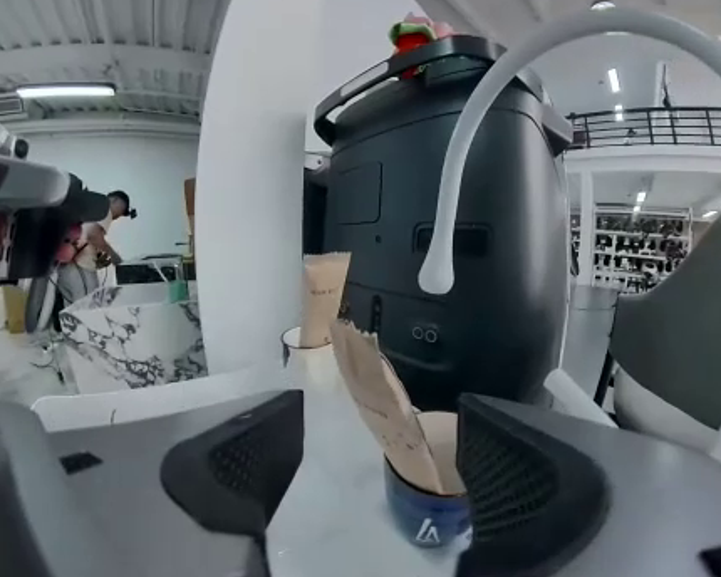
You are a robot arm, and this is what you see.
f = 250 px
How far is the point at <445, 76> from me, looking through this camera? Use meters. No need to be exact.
Its depth is about 0.34 m.
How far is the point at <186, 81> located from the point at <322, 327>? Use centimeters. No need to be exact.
That's roughly 387 cm.
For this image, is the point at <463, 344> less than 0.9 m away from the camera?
Yes.
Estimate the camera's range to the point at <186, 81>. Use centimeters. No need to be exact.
Roughly 225 cm.
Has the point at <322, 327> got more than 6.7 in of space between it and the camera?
Yes.
